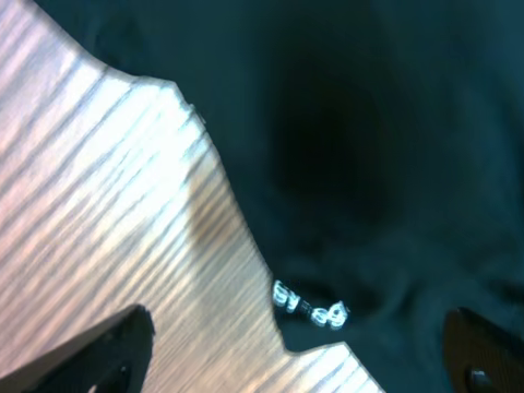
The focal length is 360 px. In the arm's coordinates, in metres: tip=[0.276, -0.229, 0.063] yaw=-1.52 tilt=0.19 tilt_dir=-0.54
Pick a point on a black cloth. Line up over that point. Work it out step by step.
Black cloth: pixel (427, 126)
Spot straight below the gripper: (281, 231)
Error right in the image ≈ 0.062 m
Error up in the image ≈ 0.047 m
Image right, in the arm's axes = (cos(yaw), sin(yaw)) = (cos(-1.52), sin(-1.52)) = (0.051, -0.999)
Image up, in the arm's axes = (-sin(yaw), cos(yaw)) = (0.999, 0.051)
Move = error right × image right + error up × image up = 0.062 × (0.051, -0.999) + 0.047 × (0.999, 0.051) = (0.050, -0.060) m
New position = tip + move = (0.276, -0.229) + (0.050, -0.060) = (0.326, -0.289) m
Length of the move = √(0.050² + (-0.060)²) = 0.078 m
Lined up already (within 0.02 m)? 0.078 ≥ 0.02, so no
